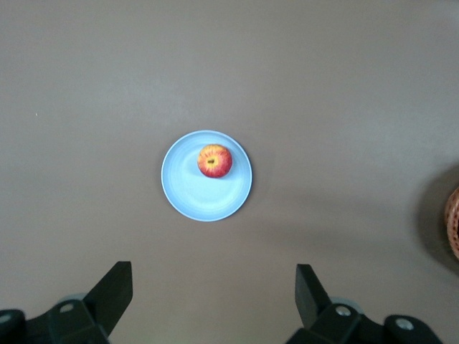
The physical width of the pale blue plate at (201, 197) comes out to 200 millimetres.
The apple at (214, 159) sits 566 millimetres from the camera.
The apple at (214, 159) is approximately 70 millimetres in width.
